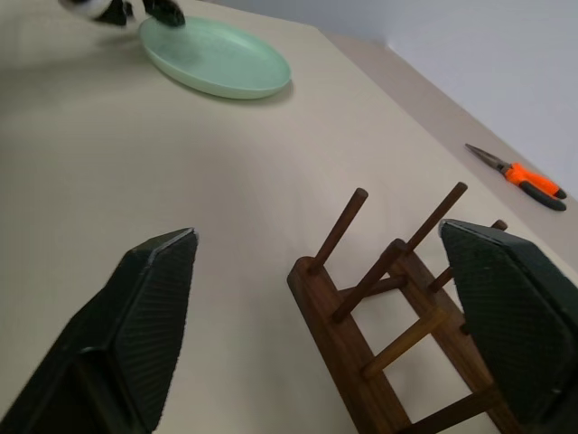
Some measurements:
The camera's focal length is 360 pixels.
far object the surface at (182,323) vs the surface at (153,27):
surface at (153,27)
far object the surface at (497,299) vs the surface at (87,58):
surface at (87,58)
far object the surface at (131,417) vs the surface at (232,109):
surface at (232,109)
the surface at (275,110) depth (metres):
0.416
